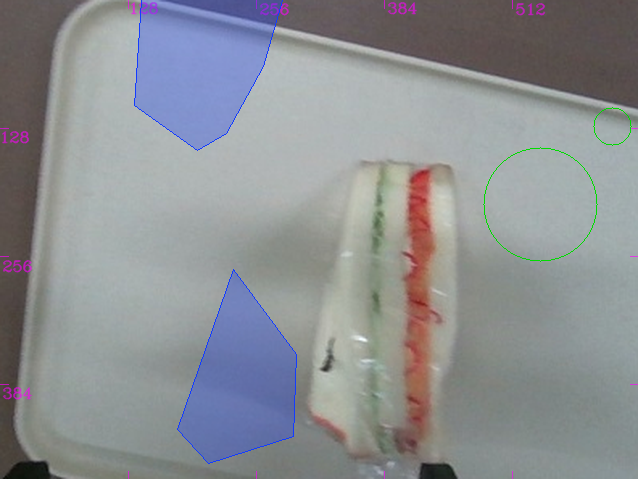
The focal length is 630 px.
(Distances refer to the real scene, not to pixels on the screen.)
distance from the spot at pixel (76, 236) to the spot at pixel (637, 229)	29.5 centimetres
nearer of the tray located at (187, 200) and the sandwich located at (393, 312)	the sandwich
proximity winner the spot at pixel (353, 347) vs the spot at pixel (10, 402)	the spot at pixel (353, 347)
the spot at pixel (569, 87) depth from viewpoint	31.9 centimetres
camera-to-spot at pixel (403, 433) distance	26.9 centimetres
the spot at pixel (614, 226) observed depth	33.4 centimetres
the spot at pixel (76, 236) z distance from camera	32.6 centimetres
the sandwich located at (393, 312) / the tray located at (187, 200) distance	12.7 centimetres
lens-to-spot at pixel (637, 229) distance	33.5 centimetres
